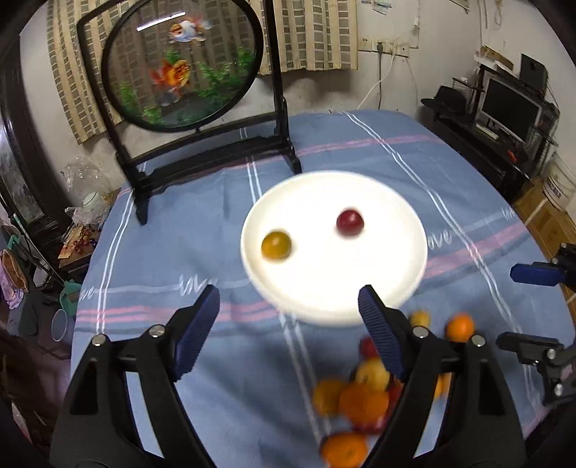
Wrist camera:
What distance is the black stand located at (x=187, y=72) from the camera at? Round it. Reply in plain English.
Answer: The black stand located at (x=187, y=72) sits about 29 centimetres away.
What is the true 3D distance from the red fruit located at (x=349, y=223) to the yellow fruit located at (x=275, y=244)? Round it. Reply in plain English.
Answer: Around 10 centimetres, point to point.
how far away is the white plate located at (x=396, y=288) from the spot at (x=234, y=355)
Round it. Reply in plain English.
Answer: Around 21 centimetres.
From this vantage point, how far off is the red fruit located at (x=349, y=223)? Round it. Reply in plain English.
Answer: It's roughly 29 centimetres from the lens.
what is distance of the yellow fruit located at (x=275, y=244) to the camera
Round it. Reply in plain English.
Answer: I'd estimate 28 centimetres.
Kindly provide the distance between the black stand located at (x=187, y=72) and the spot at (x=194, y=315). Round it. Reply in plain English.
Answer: Approximately 40 centimetres.
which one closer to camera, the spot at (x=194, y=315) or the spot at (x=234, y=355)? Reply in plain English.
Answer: the spot at (x=194, y=315)
